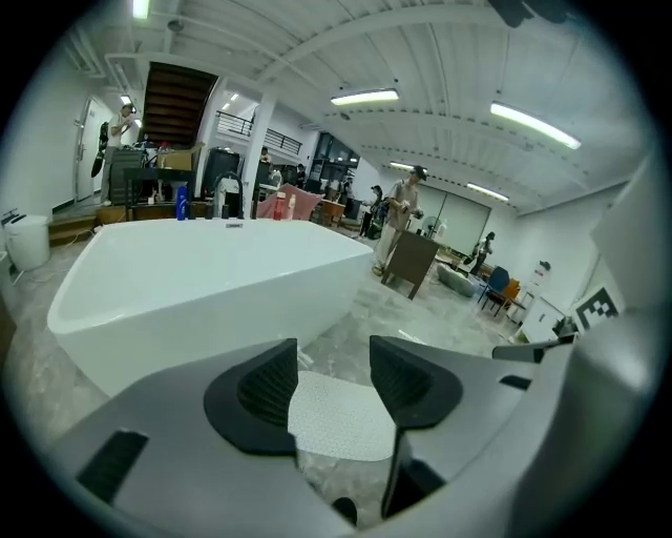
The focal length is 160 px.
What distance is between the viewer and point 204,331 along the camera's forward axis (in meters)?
0.312

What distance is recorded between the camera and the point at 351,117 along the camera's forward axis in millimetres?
2733

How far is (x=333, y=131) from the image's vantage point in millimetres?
3473

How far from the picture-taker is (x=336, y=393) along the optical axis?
649mm

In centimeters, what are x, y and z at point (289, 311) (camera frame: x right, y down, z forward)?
(-17.0, 18.1, 58.4)

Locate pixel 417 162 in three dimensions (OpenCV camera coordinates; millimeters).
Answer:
(2414, -2950, 3798)

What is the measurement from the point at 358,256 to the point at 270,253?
1.656 feet

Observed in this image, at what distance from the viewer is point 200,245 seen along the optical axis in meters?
0.477

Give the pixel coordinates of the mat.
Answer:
[341, 418]

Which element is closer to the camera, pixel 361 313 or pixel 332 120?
pixel 361 313

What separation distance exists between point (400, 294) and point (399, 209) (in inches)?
42.30

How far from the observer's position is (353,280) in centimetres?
101.5

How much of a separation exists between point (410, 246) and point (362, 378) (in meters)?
1.490

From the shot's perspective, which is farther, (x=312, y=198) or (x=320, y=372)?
(x=312, y=198)

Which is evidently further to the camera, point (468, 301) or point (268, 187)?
point (268, 187)

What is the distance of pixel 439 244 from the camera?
5.106 ft

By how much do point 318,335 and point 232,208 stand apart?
2433mm

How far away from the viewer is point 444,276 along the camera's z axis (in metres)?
2.823
